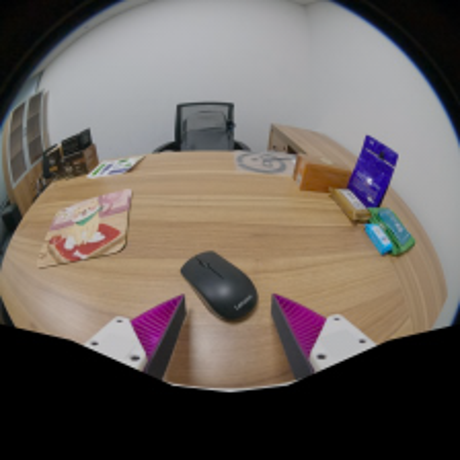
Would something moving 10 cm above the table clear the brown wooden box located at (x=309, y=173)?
yes
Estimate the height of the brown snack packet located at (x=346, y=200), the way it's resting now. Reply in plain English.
The brown snack packet located at (x=346, y=200) rises 3.2 cm from the table.
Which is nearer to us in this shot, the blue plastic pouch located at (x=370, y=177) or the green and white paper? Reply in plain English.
Measured from the camera, the closer of the blue plastic pouch located at (x=370, y=177) and the green and white paper is the blue plastic pouch.
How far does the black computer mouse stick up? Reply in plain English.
The black computer mouse rises 3.4 cm from the table.
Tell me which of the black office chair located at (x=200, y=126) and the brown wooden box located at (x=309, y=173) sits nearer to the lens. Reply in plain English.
Between the brown wooden box located at (x=309, y=173) and the black office chair located at (x=200, y=126), the nearer to the camera turns out to be the brown wooden box.
